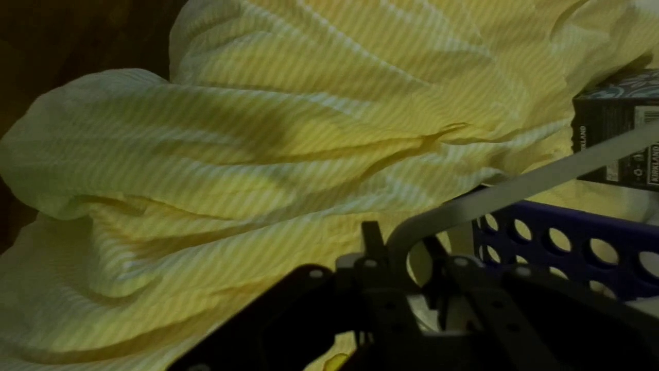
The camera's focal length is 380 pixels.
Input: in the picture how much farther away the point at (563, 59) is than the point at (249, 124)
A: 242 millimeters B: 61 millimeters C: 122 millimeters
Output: C
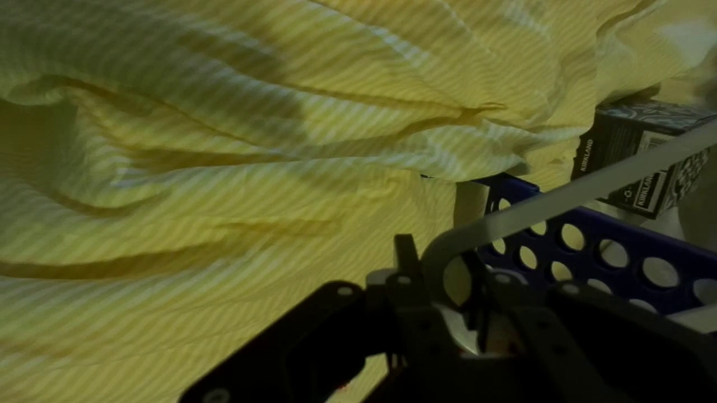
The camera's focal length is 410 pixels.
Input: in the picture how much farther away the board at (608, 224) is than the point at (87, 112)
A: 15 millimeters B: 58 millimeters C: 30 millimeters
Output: B
